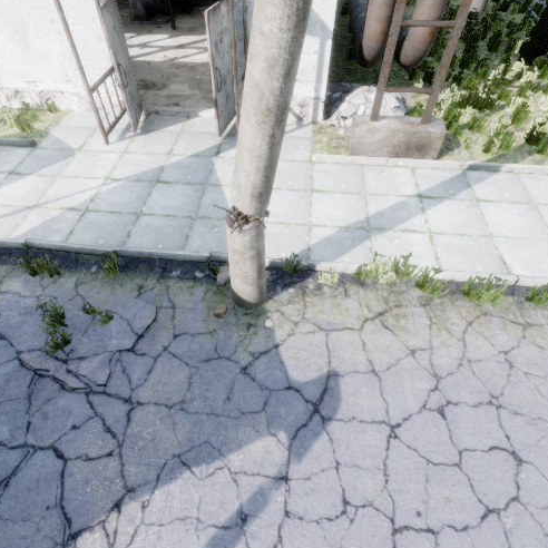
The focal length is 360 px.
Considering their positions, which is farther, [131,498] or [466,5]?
[466,5]

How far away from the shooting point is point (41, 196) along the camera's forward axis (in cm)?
668

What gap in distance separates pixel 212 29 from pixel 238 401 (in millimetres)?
6505

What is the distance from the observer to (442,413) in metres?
3.99

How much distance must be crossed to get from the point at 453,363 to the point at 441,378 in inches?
11.5

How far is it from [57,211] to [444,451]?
7.00 m

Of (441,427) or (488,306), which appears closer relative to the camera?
(441,427)

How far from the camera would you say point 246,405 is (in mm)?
3992

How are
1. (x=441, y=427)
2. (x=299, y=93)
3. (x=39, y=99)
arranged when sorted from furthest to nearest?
(x=39, y=99), (x=299, y=93), (x=441, y=427)

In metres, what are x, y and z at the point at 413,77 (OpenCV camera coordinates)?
(3.83, -5.35, 10.53)

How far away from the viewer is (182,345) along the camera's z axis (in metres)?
4.53

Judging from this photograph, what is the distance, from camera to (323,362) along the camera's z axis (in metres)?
4.41

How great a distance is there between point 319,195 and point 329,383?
3.80 metres

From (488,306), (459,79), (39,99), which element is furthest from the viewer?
(459,79)

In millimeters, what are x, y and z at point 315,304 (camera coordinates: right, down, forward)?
(582, 455, 5043)

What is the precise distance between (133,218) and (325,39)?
5.30 meters

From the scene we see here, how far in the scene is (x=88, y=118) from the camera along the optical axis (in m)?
8.83

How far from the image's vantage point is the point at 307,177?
7.22 metres

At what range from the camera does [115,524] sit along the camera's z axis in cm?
315

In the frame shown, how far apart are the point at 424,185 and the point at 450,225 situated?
3.88ft

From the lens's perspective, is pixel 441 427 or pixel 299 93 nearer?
pixel 441 427

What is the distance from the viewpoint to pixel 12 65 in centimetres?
846

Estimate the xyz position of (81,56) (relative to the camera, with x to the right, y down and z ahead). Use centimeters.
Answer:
(-427, -476, 822)
